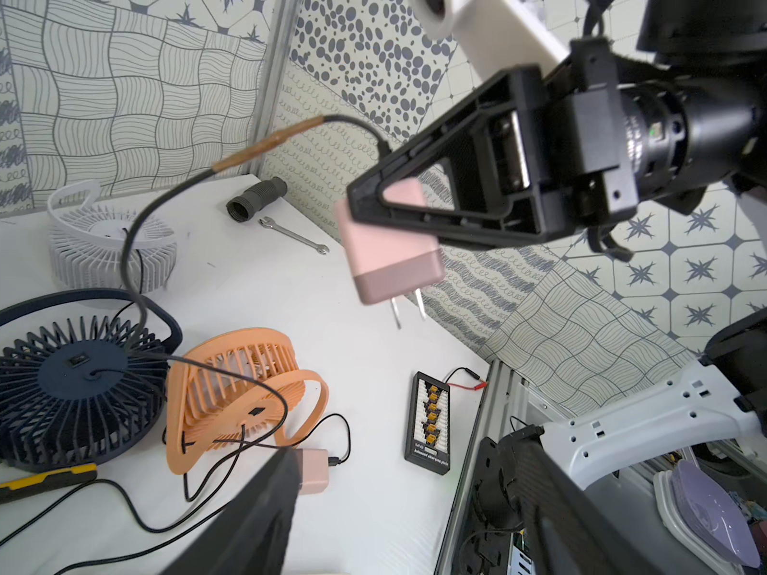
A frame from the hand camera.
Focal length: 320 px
in the image, relative to the pink plug seen at (388, 259), is the navy fan seen at (69, 393) left or right? -> left
Imagine someone sliding the navy fan seen at (69, 393) over to the orange fan seen at (233, 393). Right or left, in the image? -> right
Picture-wise, is the pink plug seen at (388, 259) up or down from the navy fan seen at (69, 393)? -> up
From the camera's point of view, does the orange fan seen at (233, 393) need to move closer or farther to get to the pink plug seen at (388, 259)? -> closer
Assuming the pink plug seen at (388, 259) stays put, should the orange fan seen at (233, 393) be carried down or up in the picture to reach it? -> up
